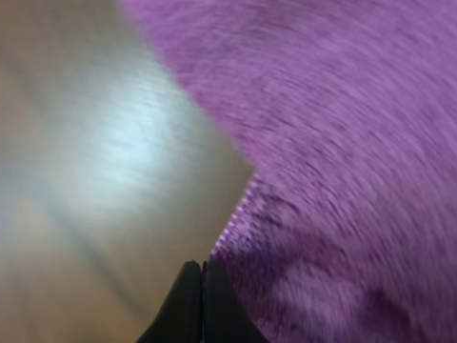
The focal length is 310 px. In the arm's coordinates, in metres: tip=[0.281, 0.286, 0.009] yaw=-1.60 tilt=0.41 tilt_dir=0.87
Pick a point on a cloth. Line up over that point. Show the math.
Cloth: at (348, 89)
Spot straight below the gripper: (214, 255)
Offset right in the picture ~ 0.040 m
Offset up in the picture ~ 0.058 m
Picture right, in the arm's axes = (cos(yaw), sin(yaw)) = (cos(-1.60), sin(-1.60)) = (-0.029, -1.000)
Picture up, in the arm's axes = (-sin(yaw), cos(yaw)) = (1.000, -0.029)
Move = offset right * picture right + offset up * picture up = 0.040 * (-0.029, -1.000) + 0.058 * (1.000, -0.029) = (0.057, -0.042) m
Target = tip + move = (0.281, 0.286) + (0.057, -0.042) = (0.338, 0.244) m
Length of the move = sqrt(0.057**2 + (-0.042)**2) = 0.071 m
Lined up before the move (within 0.02 m)? 0.071 >= 0.02, so no
